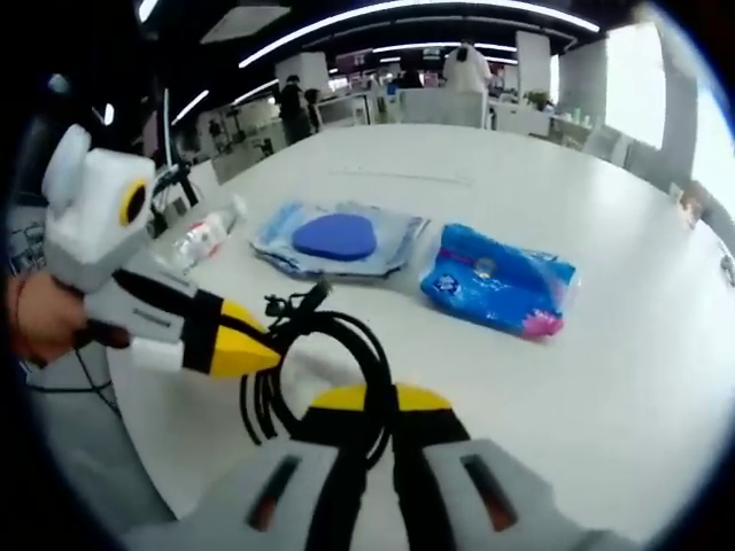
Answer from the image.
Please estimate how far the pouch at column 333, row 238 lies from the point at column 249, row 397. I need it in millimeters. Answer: About 191 mm.
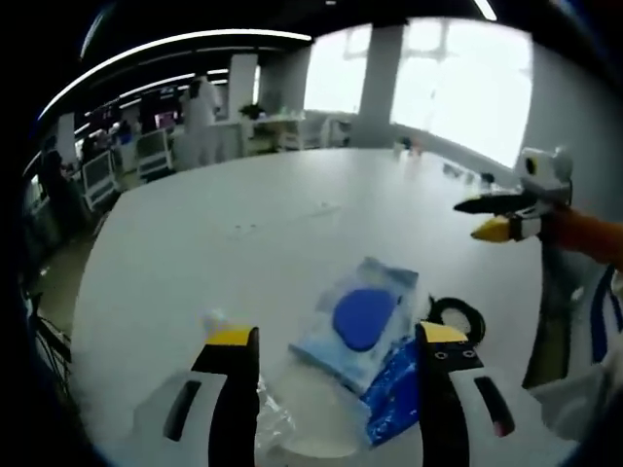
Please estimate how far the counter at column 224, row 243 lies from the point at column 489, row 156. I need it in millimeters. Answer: About 2410 mm.
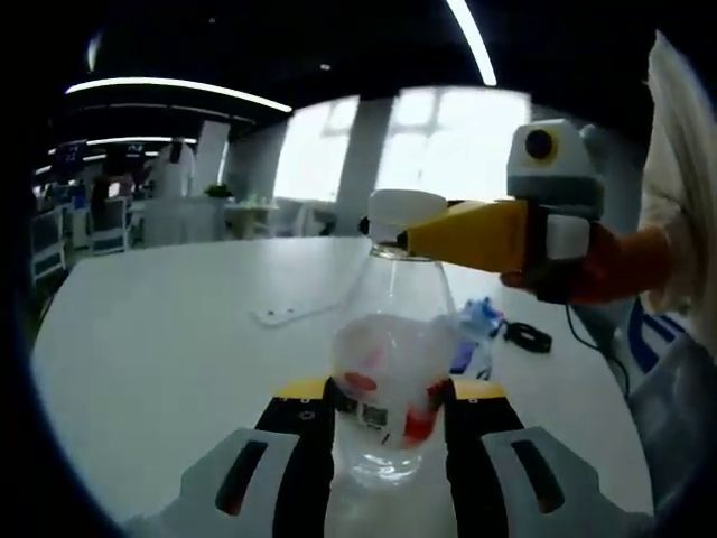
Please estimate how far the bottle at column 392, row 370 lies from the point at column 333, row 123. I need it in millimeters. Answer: About 3929 mm.
